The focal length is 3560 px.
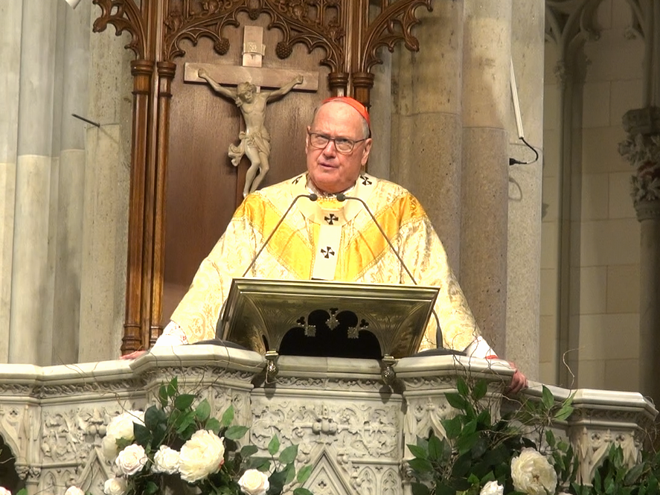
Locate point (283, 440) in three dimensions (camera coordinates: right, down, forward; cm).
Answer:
(-14, 60, 1112)

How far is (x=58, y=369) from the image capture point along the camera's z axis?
38.0ft

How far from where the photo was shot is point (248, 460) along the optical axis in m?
10.8

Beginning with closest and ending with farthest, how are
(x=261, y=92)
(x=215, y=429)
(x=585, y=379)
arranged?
(x=215, y=429) → (x=261, y=92) → (x=585, y=379)

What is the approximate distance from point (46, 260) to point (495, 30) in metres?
2.66

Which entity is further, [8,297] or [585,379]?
[585,379]

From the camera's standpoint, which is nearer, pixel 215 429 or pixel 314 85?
pixel 215 429

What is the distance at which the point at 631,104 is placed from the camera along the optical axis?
3075 cm

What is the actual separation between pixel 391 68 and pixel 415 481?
296 inches

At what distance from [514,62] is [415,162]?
4.26ft

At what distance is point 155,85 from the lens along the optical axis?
17125 millimetres

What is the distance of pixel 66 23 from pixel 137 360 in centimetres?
823

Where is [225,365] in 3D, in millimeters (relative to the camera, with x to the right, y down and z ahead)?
(-318, 359, 10867)

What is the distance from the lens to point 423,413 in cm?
1108

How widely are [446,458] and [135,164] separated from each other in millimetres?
6336

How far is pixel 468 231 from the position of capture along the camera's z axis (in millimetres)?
18094

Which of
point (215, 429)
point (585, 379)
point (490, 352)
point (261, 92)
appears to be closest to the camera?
point (215, 429)

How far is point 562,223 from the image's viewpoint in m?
31.0

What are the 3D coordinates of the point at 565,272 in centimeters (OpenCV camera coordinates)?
(205, 21, 3092)

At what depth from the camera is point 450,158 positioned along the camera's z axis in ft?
59.0

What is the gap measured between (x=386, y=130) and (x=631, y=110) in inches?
422

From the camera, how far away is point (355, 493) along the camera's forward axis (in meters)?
11.1

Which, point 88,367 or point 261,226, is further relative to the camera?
point 261,226
